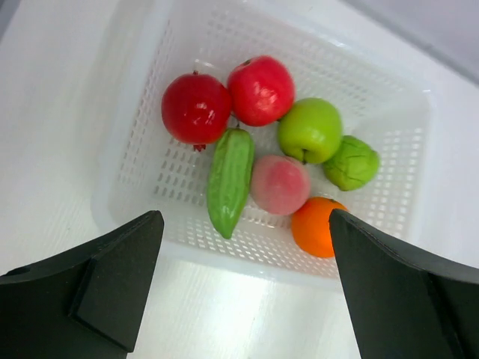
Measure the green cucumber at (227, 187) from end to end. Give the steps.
Physical size ≈ 11.9 cm
Opposite edges: (217, 231), (241, 129)
Apparent size = √((241 - 217)² + (231 - 129)²) = 105 px
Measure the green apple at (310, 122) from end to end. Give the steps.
Physical size ≈ 7.9 cm
Opposite edges: (310, 97), (310, 163)
Apparent size = 163 - 97 = 66 px
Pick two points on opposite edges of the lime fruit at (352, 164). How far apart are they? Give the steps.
Physical size ≈ 6.4 cm
Opposite edges: (337, 185), (368, 144)
Apparent size = √((368 - 337)² + (185 - 144)²) = 51 px
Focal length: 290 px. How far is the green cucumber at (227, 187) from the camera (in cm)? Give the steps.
Distance = focal length × physical size / apparent size = 290 × 11.9 / 105 = 32.9 cm
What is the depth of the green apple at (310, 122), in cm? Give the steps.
Distance = focal length × physical size / apparent size = 290 × 7.9 / 66 = 34.7 cm
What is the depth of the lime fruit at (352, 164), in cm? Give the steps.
Distance = focal length × physical size / apparent size = 290 × 6.4 / 51 = 36.4 cm
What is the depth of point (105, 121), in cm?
34.5
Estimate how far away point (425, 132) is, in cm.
35.3
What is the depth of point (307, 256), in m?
0.348
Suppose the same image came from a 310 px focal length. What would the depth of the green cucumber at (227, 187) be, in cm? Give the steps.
Distance = focal length × physical size / apparent size = 310 × 11.9 / 105 = 35.1 cm
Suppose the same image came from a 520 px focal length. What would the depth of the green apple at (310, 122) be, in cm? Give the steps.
Distance = focal length × physical size / apparent size = 520 × 7.9 / 66 = 62.2 cm
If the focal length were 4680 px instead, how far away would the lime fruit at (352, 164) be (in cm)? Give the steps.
Distance = focal length × physical size / apparent size = 4680 × 6.4 / 51 = 587.3 cm
